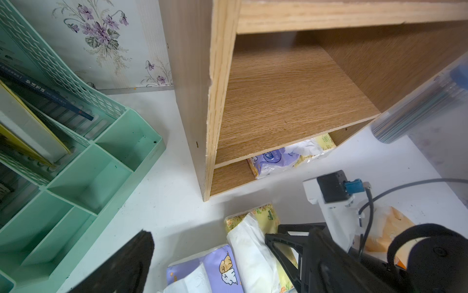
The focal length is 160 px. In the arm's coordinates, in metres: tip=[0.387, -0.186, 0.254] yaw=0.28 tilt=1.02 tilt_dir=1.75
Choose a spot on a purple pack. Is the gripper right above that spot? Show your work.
Purple pack: pixel (217, 258)
Where the gripper would land: (210, 245)
Gap right in the image: about 0.008 m
Gap up in the image: about -0.017 m
Image right, in the arm's axes = (cos(yaw), sin(yaw)) = (cos(0.28), sin(0.28)) = (0.961, 0.276)
Image up, in the arm's axes = (-sin(yaw), cos(yaw)) = (-0.276, 0.961)
Move = gap right * image right + gap up * image up = 0.008 * (0.961, 0.276) + (-0.017) * (-0.276, 0.961) = (0.012, -0.014) m
Target = tip + move = (0.387, -0.186) + (0.012, -0.014) = (0.399, -0.200) m
Length of the move = sqrt(0.012^2 + (-0.014)^2) = 0.018 m
Lined up (within 0.02 m)? 0.018 < 0.02, so yes
